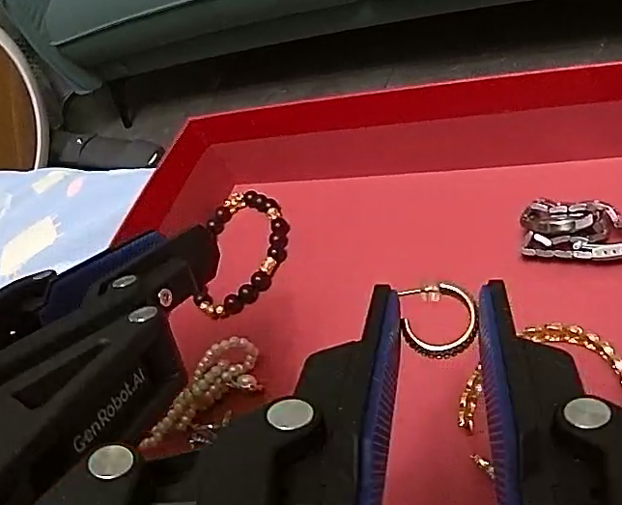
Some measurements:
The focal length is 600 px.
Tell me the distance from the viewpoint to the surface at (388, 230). 254 mm
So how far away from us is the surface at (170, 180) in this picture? 284 mm
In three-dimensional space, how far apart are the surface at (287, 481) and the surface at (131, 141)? 1234 mm
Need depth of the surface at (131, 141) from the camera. 1223 mm
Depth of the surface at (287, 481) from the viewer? 79 mm
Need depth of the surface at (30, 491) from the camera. 84 mm
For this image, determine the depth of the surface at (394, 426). 198 mm
